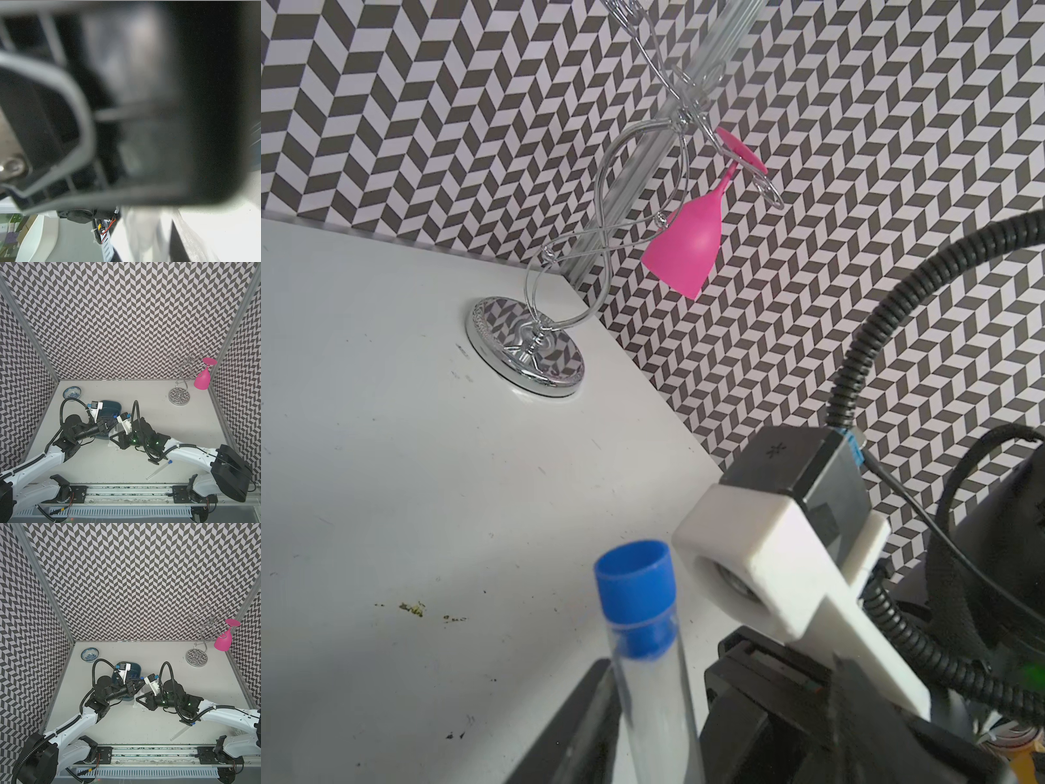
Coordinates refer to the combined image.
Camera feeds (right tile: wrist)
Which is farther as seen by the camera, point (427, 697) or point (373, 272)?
point (373, 272)

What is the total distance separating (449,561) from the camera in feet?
1.118

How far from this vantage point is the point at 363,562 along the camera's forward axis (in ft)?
1.008

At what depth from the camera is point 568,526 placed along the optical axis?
436 mm

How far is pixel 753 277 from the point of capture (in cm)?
71.3

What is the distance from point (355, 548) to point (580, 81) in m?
0.579

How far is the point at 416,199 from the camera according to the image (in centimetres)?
57.7

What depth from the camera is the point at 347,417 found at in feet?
1.229

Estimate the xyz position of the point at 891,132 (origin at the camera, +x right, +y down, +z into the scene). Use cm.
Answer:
(33.2, -33.5, 59.0)

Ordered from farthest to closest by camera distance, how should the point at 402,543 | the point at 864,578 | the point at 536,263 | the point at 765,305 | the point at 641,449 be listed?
the point at 536,263
the point at 765,305
the point at 641,449
the point at 402,543
the point at 864,578

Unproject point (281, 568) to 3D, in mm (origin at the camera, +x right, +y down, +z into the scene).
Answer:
(-216, 98, 279)

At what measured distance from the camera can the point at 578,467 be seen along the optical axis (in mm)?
505

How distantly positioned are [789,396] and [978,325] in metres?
0.278

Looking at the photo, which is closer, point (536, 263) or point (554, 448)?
point (554, 448)

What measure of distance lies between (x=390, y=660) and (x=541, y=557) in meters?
0.132

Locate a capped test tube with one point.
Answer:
(648, 679)

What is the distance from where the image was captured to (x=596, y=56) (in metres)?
0.608

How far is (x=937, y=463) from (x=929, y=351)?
0.519ft
